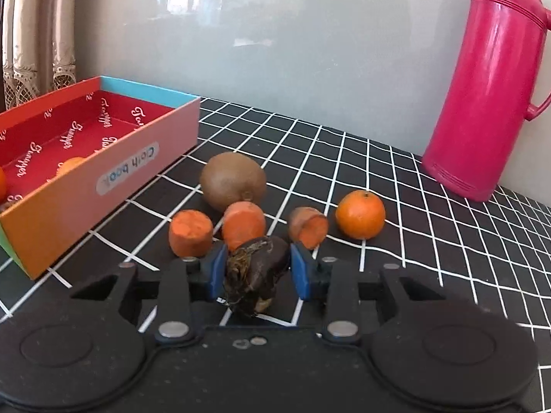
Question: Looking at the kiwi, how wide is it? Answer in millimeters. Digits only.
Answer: 52

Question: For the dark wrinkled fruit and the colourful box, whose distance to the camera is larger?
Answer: colourful box

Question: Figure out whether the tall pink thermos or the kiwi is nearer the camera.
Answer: kiwi

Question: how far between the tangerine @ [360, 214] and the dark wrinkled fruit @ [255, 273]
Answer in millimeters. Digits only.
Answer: 127

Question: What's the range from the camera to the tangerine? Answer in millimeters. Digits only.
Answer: 215

